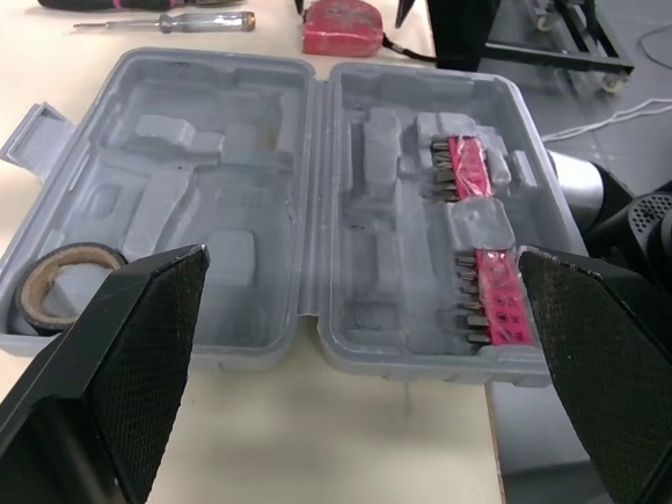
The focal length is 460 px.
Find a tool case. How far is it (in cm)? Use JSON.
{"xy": [253, 159], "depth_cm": 24.4}
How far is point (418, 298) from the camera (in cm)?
20.0
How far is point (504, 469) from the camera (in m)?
0.18
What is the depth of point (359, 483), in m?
0.15
